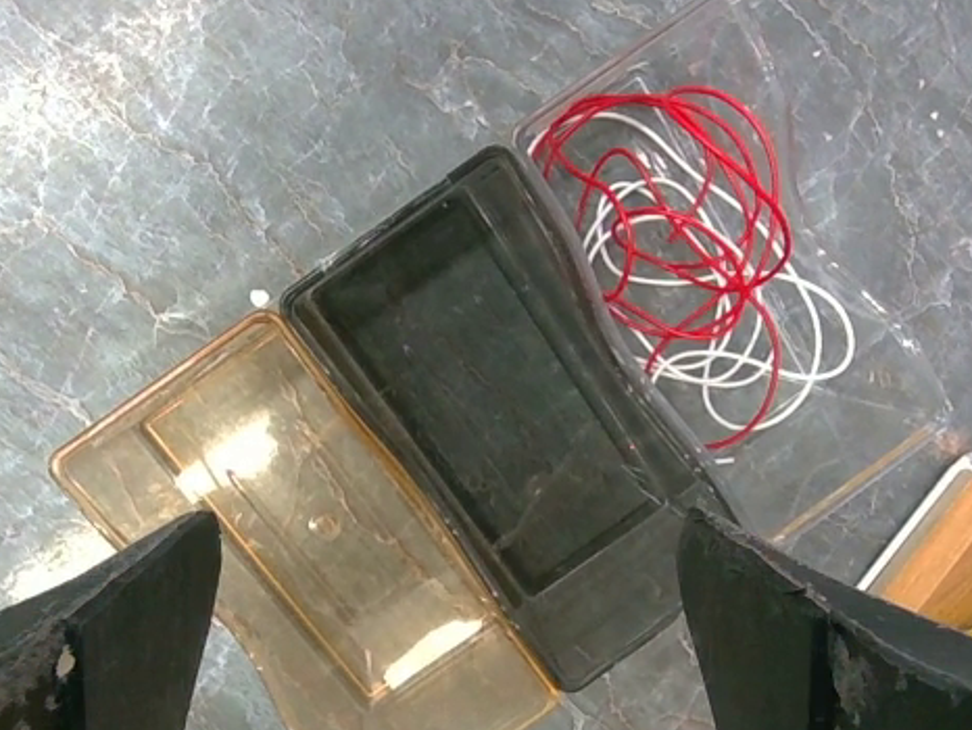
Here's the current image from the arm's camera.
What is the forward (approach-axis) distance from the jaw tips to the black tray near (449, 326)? approximately 0.143 m
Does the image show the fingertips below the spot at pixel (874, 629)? no
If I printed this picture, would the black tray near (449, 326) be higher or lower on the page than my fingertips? higher
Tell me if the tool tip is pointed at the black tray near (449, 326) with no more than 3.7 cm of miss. no
